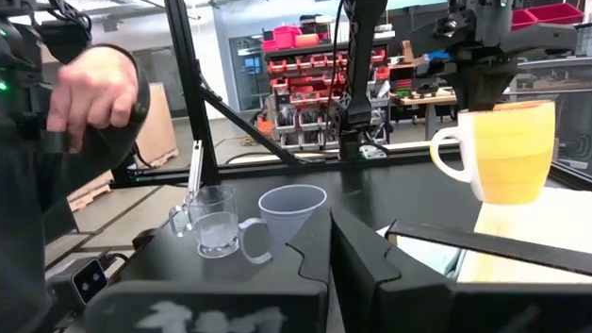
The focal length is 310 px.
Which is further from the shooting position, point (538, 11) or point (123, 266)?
point (538, 11)

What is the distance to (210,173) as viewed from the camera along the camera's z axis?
747 mm

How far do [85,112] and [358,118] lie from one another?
0.534 m

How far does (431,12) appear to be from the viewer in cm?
349.6

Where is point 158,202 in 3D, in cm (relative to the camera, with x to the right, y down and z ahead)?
(-125.6, 32.8, 280.2)

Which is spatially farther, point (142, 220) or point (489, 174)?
point (142, 220)

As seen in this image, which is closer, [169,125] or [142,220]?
[142,220]

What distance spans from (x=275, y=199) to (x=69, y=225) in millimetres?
2631

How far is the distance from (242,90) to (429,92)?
3216mm

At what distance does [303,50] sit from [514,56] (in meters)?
1.845

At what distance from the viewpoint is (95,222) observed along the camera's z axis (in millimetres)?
2528

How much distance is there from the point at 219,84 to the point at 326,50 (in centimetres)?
307.6

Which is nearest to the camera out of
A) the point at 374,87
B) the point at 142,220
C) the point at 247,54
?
the point at 374,87

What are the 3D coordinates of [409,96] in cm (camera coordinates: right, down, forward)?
(81.6, -50.1, 218.2)

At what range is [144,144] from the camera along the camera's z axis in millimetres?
3443

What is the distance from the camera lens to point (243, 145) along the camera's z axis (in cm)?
355.2

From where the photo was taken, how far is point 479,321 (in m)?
0.036

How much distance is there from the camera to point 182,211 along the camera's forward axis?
0.421 m

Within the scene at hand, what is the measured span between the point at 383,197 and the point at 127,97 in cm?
42.9

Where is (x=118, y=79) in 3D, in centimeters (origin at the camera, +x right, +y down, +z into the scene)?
(-18.2, -8.9, 31.3)

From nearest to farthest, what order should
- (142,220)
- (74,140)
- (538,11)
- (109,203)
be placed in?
(74,140) < (142,220) < (109,203) < (538,11)

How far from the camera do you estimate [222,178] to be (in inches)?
29.66

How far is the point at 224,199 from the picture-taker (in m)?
0.434
